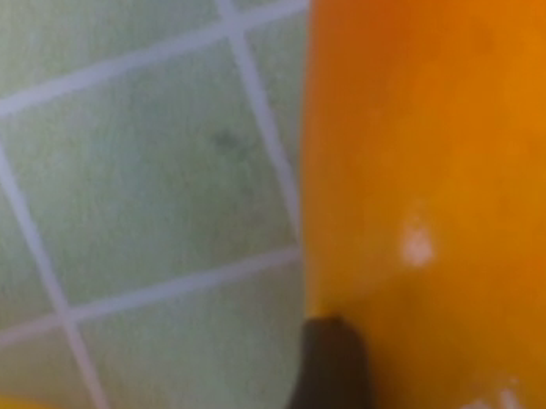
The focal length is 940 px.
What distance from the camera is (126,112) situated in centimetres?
15.9

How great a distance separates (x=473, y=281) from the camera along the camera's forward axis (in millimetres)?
101

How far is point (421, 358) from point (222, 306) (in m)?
0.066

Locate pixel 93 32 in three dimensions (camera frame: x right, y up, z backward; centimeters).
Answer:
(-3.0, 2.9, -15.6)

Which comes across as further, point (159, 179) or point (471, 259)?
point (159, 179)

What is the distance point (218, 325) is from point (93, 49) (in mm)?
53

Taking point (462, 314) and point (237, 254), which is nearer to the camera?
point (462, 314)

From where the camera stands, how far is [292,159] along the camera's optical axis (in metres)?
0.158

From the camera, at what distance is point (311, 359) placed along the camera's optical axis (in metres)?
0.105

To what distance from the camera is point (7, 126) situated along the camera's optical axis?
16.2 cm

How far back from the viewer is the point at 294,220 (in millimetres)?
161

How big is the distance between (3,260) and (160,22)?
0.052 metres

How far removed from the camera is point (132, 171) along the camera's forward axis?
16.2cm

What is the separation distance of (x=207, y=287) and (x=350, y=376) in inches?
2.73

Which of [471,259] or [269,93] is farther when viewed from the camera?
[269,93]

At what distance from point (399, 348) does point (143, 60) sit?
0.241 ft

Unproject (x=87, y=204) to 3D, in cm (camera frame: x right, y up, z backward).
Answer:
(-3.3, 0.0, -16.4)

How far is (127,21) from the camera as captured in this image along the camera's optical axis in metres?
0.155

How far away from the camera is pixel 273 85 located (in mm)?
155

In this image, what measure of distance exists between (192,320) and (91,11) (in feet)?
0.185

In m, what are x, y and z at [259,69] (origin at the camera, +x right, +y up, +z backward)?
(-0.002, 0.022, -0.155)
